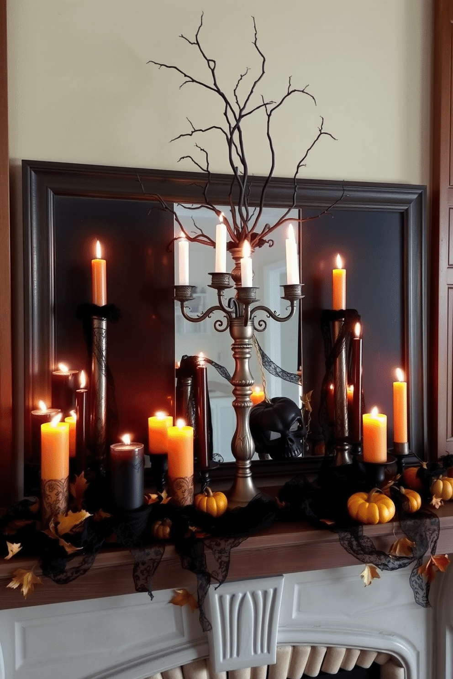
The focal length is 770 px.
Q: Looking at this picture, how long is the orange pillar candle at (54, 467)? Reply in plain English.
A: close to 0.21 meters
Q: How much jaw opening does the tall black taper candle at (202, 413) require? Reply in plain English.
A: Best guess: 0.02 meters.
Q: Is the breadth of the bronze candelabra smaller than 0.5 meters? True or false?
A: True.
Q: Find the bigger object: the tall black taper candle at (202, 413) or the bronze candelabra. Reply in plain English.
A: The bronze candelabra wins.
